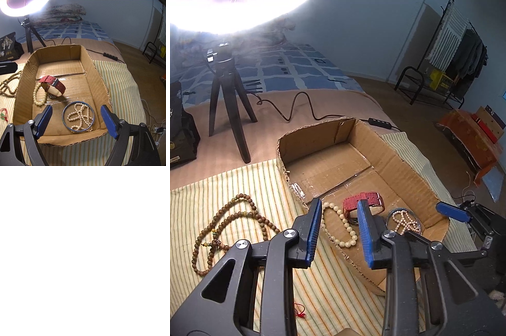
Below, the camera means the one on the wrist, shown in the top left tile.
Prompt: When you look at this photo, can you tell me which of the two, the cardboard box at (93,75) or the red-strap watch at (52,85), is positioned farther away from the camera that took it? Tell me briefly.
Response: Probably the cardboard box.

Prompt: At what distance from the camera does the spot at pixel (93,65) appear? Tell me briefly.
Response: Roughly 7.3 inches.

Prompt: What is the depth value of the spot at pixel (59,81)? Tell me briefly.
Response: About 6.1 inches from the camera.

